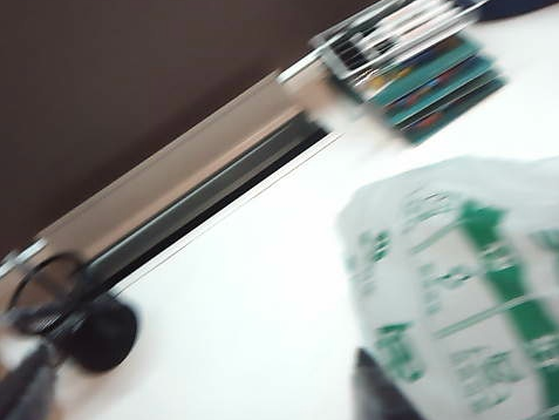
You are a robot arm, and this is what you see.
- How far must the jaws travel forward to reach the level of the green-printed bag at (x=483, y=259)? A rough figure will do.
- 15 cm
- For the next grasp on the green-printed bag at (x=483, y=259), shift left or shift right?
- Right
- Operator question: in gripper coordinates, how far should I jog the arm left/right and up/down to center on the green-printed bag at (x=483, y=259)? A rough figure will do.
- 13 cm right, then 10 cm down
